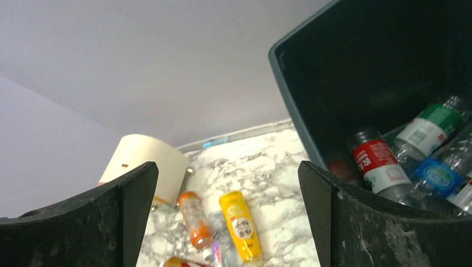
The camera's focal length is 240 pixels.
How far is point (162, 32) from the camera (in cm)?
53.3
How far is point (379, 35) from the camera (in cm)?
36.7
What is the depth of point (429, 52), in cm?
39.6
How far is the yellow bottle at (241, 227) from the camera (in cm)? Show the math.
Physical size ≈ 6.1 cm
Edge pixels: (230, 231), (253, 223)
Apparent size = sqrt((253 - 230)^2 + (231 - 223)^2) = 24 px
Depth = focal length * physical size / apparent size = 240 * 6.1 / 24 = 61.0 cm
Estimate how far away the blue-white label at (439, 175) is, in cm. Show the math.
Physical size ≈ 4.2 cm
Edge pixels: (433, 186), (446, 165)
Apparent size = sqrt((446 - 433)^2 + (186 - 165)^2) = 25 px
Depth = focal length * physical size / apparent size = 240 * 4.2 / 25 = 40.3 cm
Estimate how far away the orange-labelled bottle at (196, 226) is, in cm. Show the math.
Physical size ≈ 5.8 cm
Edge pixels: (188, 229), (208, 223)
Apparent size = sqrt((208 - 188)^2 + (229 - 223)^2) = 21 px
Depth = focal length * physical size / apparent size = 240 * 5.8 / 21 = 66.3 cm
